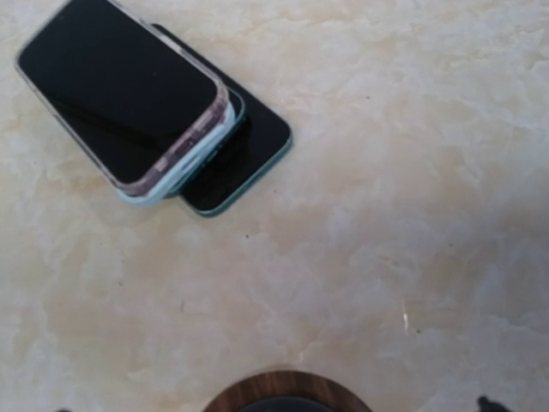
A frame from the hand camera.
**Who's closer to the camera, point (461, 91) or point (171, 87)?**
point (171, 87)

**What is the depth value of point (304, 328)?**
~203 mm

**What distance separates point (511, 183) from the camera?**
~223 mm

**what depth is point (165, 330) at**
~209 mm

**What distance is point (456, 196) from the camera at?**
~223 mm

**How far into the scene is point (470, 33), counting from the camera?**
~271 mm

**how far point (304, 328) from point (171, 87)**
~137 mm

